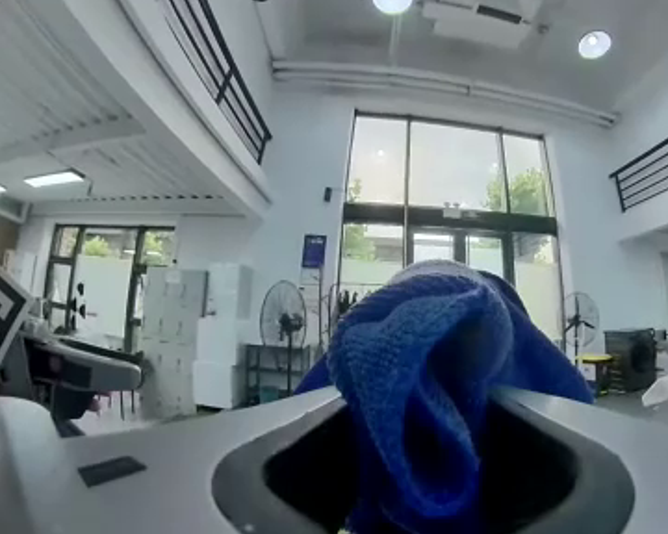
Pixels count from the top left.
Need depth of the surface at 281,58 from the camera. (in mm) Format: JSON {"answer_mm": 3780}
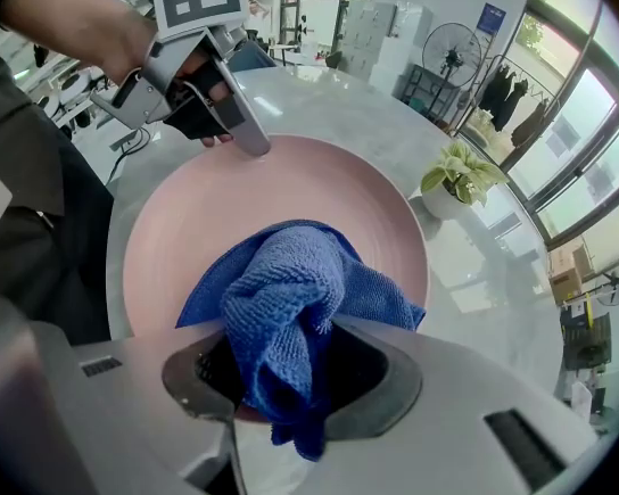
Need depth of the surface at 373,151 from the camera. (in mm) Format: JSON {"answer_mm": 241}
